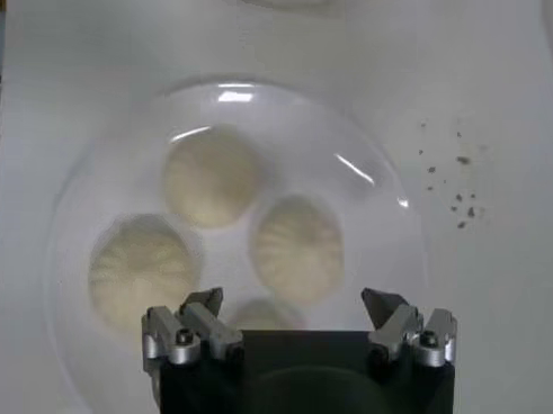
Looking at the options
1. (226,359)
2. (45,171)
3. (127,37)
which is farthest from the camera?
(127,37)

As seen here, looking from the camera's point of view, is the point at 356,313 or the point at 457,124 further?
the point at 457,124

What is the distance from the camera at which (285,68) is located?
376 mm

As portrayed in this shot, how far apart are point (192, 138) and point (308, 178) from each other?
11.3cm

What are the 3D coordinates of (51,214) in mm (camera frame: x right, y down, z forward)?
(-190, 6, 309)

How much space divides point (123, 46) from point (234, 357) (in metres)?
0.321

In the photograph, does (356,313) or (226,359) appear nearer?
(226,359)

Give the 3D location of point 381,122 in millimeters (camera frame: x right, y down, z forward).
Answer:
(109, -89, 384)

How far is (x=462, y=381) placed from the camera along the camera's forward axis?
1.150ft

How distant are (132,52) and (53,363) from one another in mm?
280

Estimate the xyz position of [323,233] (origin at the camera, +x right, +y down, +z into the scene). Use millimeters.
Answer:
(44, 25, 345)

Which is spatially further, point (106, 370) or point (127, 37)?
point (127, 37)

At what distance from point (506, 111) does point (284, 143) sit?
0.878 feet

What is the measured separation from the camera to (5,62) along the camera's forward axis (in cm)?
32.5

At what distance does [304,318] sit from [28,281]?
0.231m

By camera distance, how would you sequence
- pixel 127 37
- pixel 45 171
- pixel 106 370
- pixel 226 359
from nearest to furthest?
pixel 226 359 → pixel 106 370 → pixel 45 171 → pixel 127 37

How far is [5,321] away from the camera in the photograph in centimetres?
28.8

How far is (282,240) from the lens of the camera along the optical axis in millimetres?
337

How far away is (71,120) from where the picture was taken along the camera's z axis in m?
0.326

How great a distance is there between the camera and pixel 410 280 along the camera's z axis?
34.8 cm

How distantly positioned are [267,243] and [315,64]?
19.4 centimetres

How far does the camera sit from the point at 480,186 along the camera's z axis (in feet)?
1.290

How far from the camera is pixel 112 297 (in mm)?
297
